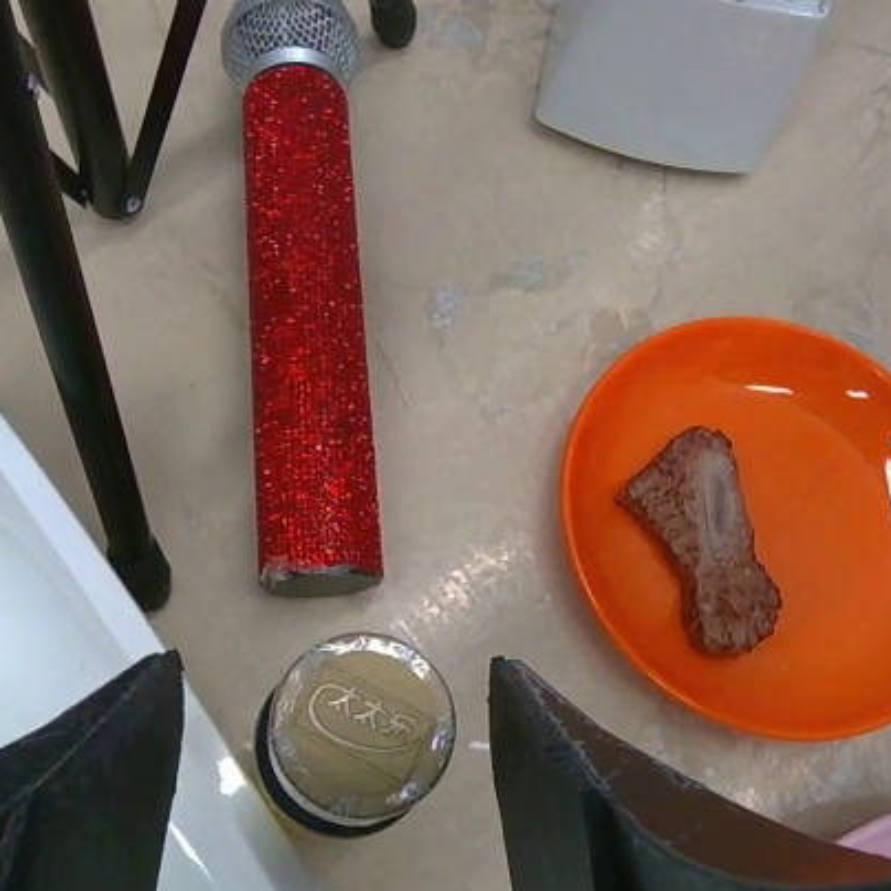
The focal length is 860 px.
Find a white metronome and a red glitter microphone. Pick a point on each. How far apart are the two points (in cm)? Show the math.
White metronome: pixel (667, 82), depth ≈ 31.5 cm
Red glitter microphone: pixel (290, 49), depth ≈ 29.9 cm
Gap across the image ≈ 13.8 cm
Depth gap = 31.5 − 29.9 = 1.6 cm
Distance = √(gap across the image² + depth gap²) = √(13.8² + 1.6²) = 13.9 cm
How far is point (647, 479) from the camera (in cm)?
29.5
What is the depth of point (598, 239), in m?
0.340
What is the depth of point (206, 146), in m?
0.336
